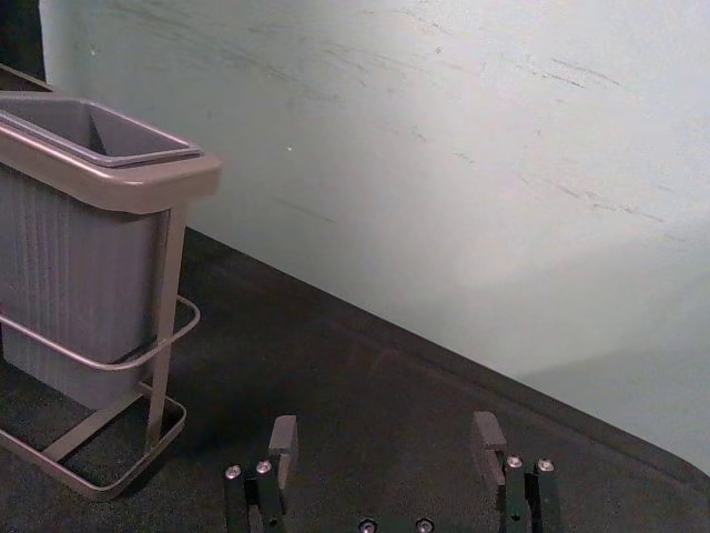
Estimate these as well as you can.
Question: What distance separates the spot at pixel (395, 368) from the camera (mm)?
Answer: 368 millimeters

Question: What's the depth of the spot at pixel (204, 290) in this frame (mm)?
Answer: 382 millimeters

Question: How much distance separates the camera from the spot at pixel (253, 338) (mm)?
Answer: 348 millimeters

